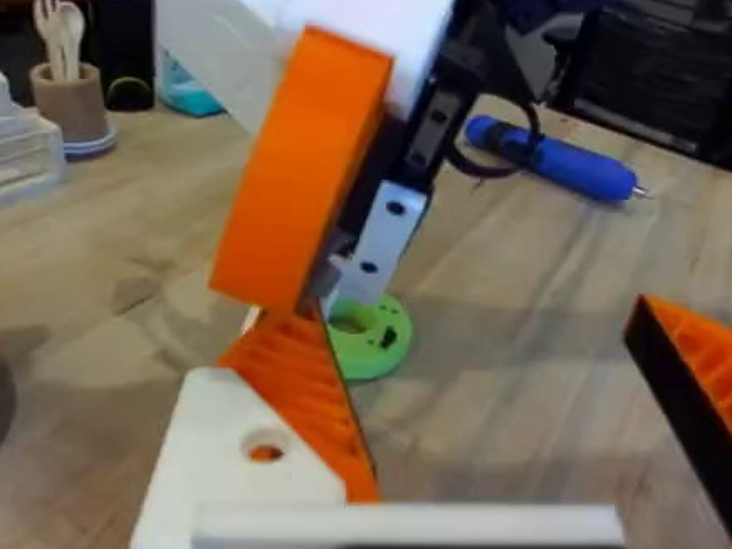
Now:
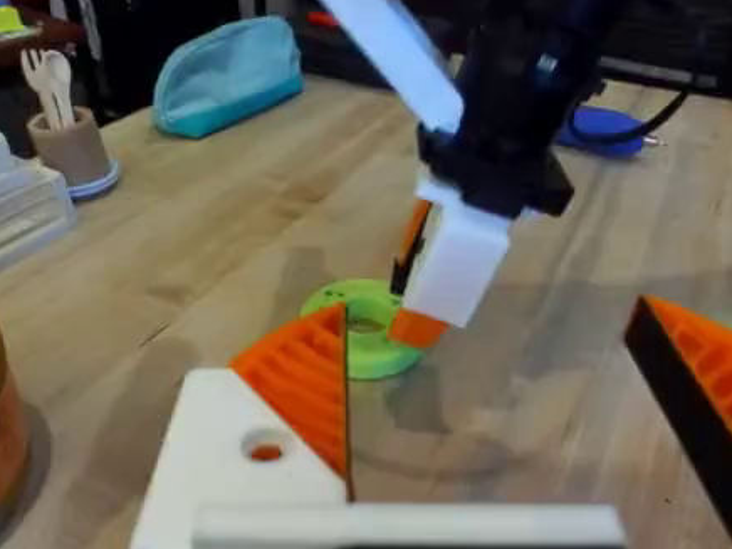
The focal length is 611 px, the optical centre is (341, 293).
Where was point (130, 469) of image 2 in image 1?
[96, 435]
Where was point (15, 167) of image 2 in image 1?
[13, 112]
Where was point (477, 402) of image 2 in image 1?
[451, 416]
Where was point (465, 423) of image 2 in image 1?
[438, 436]
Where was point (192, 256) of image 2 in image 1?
[181, 231]
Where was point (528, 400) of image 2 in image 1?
[500, 421]
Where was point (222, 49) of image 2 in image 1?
hidden
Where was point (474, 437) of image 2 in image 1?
[445, 450]
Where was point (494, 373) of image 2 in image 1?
[470, 391]
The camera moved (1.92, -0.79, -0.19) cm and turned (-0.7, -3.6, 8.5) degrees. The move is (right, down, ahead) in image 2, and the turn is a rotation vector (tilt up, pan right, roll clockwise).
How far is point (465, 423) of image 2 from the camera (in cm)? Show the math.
In image 1: (438, 436)
Lens distortion: small
With the camera's turn undone = (438, 436) rotated by (0.7, 3.6, -8.5) degrees = (497, 411)
Disparity in x = 497 - 465 = 32 px
Pixels from centre = 497 - 341 = 156 px
Depth = (focal length * move right - pixels from centre * move ahead) / disparity = (611 * 1.92 - 156 * (-0.19)) / 32 = (1173.12 - (-29.64)) / 32 = 1202.76 / 32 = 37.6 cm
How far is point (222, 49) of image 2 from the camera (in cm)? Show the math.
In image 1: hidden, so can't triangulate
Estimated depth ≈ 70.2 cm
